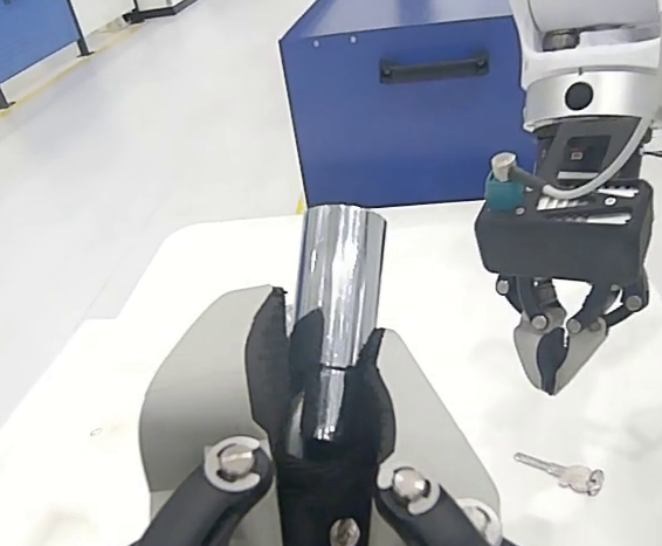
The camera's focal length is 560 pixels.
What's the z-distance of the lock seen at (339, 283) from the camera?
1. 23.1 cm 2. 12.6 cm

2. 12.6 cm

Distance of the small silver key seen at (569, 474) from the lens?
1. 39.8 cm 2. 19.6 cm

1. 39.8 cm

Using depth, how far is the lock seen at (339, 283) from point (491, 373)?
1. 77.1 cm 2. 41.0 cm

2. 41.0 cm

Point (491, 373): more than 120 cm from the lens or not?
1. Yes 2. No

2. No

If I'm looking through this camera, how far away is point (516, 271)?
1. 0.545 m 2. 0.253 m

2. 0.253 m

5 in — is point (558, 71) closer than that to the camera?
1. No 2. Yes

1. No

